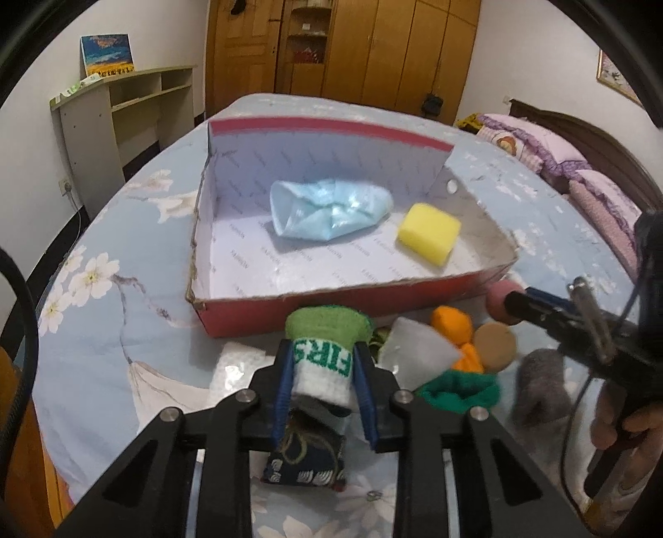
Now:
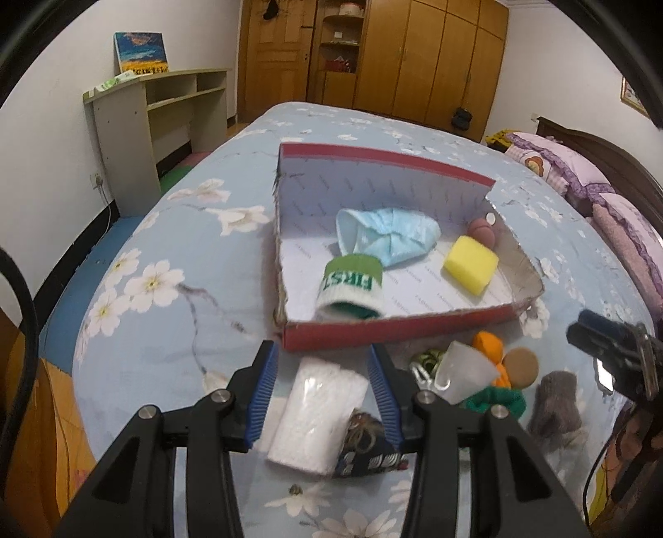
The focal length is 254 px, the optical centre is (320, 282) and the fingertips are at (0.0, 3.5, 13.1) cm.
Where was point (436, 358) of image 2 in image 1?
[383, 340]
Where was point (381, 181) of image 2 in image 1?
[321, 151]
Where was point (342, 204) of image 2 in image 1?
[282, 180]
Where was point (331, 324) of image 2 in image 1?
[242, 301]
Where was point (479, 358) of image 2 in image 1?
[434, 337]
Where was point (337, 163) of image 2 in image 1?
[271, 136]
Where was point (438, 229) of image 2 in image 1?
[390, 199]
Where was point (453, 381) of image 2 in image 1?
[401, 366]
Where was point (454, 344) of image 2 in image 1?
[401, 321]
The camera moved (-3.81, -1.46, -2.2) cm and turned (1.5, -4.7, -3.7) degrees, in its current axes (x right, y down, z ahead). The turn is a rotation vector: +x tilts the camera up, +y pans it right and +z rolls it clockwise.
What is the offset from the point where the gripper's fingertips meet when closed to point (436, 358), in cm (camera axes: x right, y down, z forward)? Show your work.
In image 1: (383, 340)
Lens distortion: too large to triangulate
Depth ≈ 17.3 cm
Right of the camera ≈ 8.8 cm
Down from the camera ≈ 5.8 cm
Offset = (right, down, depth) − fingertips = (8.8, 5.8, 17.3) − (0.0, 3.5, 13.1) = (8.8, 2.3, 4.2) cm
Between the fingers? no
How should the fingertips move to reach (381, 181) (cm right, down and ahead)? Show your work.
In image 1: (321, 151)
Lens distortion: too large to triangulate
Depth ≈ 26.0 cm
Right of the camera ≈ 6.7 cm
Down from the camera ≈ -11.3 cm
Offset = (right, down, depth) − fingertips = (6.7, -11.3, 26.0) − (0.0, 3.5, 13.1) = (6.7, -14.8, 12.9) cm
Between the fingers? no
